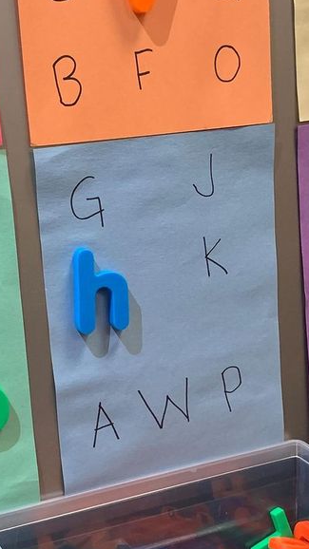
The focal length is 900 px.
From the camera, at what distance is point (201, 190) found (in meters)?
0.64

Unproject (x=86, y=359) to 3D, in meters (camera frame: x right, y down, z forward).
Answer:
(-0.05, 0.06, 0.61)

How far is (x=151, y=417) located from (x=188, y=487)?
7 cm

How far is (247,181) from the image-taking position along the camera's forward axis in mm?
652

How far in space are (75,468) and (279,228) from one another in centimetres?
23

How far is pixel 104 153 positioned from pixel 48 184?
4cm

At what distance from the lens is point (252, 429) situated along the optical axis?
69 centimetres

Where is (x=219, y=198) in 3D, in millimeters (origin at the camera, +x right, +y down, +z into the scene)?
(46, -54, 643)

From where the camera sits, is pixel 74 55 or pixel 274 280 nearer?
pixel 74 55

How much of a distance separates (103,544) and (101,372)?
133mm

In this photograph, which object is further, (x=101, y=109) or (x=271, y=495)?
(x=271, y=495)

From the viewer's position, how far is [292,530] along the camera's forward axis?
2.32 feet

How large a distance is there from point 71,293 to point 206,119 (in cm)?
15

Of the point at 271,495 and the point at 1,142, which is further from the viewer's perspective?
the point at 271,495

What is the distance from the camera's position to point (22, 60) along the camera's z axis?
1.84ft

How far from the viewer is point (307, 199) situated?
68 centimetres

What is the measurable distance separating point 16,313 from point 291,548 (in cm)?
27

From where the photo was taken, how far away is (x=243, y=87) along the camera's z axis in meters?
0.64

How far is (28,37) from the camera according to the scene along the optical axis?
1.83ft

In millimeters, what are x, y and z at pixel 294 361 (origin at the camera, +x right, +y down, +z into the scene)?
(109, 68, 701)

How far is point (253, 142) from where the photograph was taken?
65cm
